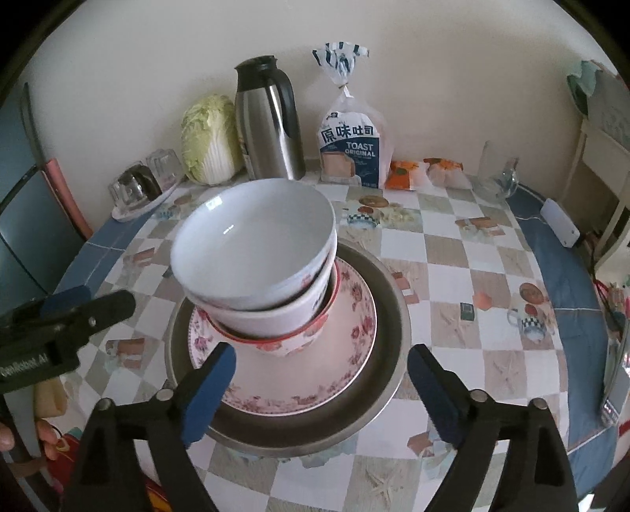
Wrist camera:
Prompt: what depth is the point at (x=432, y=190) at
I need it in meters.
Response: Roughly 0.426 m.

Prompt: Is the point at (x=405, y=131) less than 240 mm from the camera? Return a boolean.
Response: false

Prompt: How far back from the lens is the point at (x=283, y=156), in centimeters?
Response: The point at (x=283, y=156) sits about 42.8 cm away.

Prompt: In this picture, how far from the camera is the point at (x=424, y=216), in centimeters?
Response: Its depth is about 37.3 cm.

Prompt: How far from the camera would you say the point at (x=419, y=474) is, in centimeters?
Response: The depth is 15.2 cm.

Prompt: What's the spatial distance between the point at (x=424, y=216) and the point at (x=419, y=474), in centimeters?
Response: I'd say 36.9 cm.

